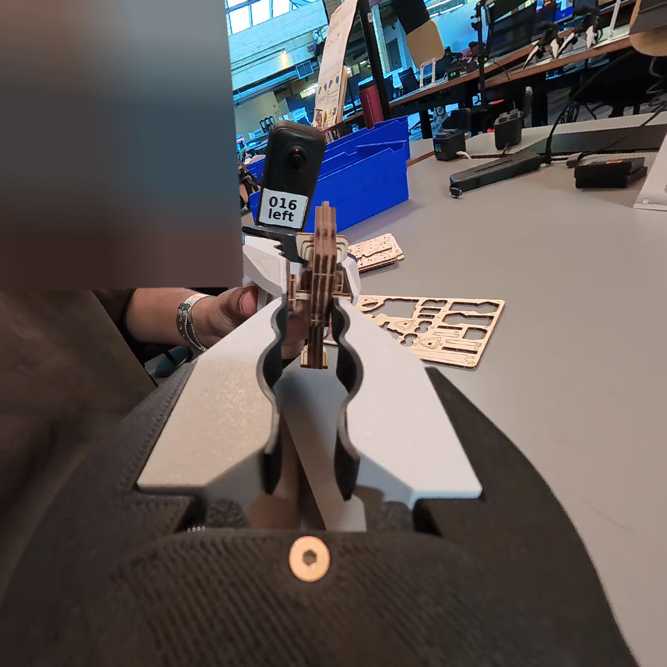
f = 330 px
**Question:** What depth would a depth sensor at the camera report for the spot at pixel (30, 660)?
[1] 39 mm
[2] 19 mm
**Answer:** 1

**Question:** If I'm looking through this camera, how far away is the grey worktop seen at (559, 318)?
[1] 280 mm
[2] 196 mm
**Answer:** 1

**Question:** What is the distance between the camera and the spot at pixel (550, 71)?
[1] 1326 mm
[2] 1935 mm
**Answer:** 2

